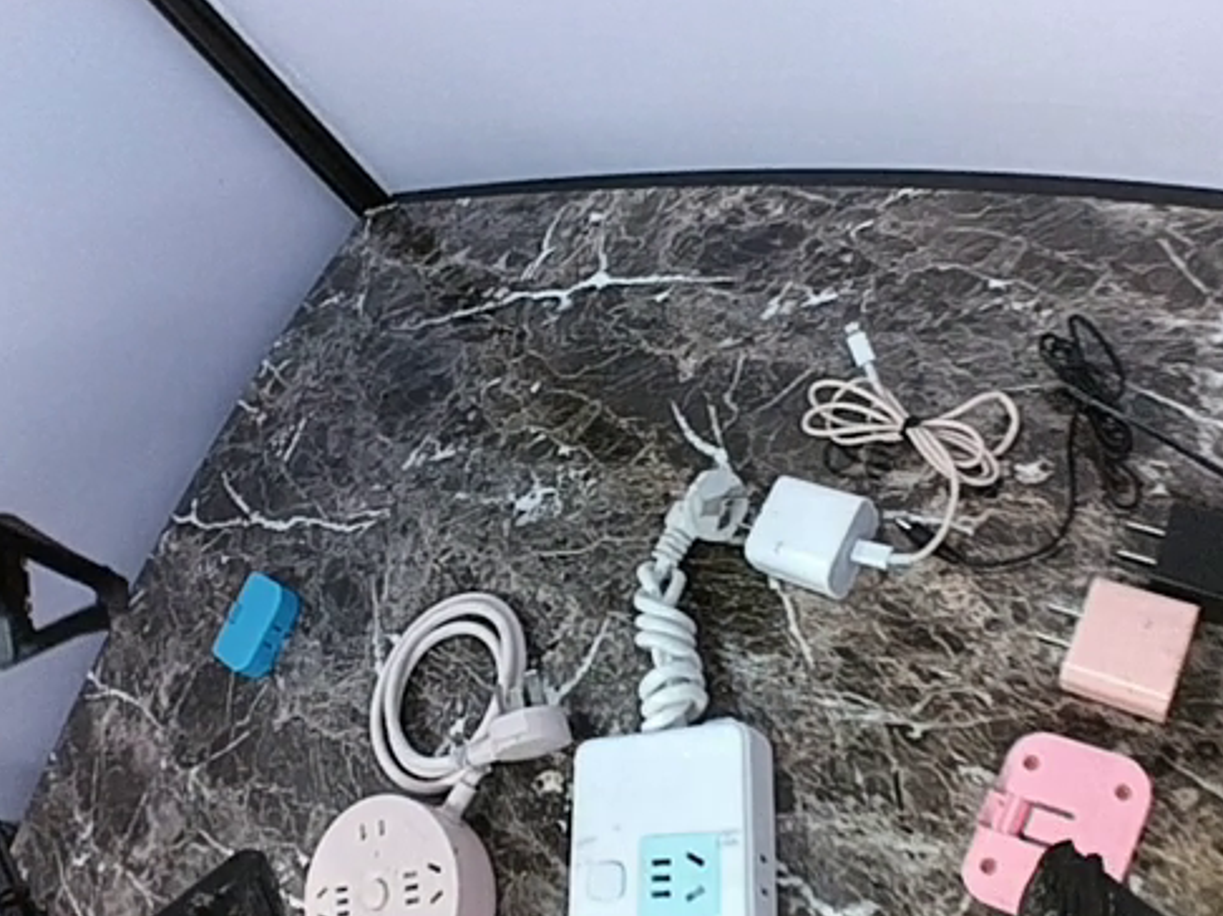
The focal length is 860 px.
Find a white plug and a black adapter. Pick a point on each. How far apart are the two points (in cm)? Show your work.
White plug: pixel (814, 532), depth ≈ 35.3 cm
Black adapter: pixel (1216, 559), depth ≈ 26.6 cm
Offset in the image plane ≈ 13.8 cm
Depth offset = 35.3 - 26.6 = 8.7 cm
Straight-line distance = √(offset in the image plane² + depth offset²) = √(13.8² + 8.7²) = 16.3 cm
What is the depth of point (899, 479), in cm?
37.7
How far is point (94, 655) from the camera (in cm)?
64.2
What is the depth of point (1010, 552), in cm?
33.5
